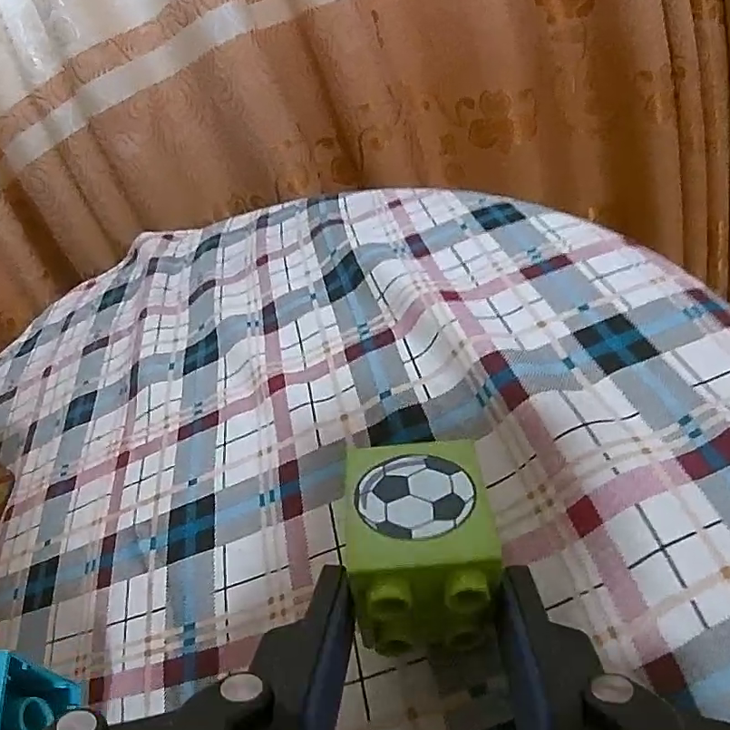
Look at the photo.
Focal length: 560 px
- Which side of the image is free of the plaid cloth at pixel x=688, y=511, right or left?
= left
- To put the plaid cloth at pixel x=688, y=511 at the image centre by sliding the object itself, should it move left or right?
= left
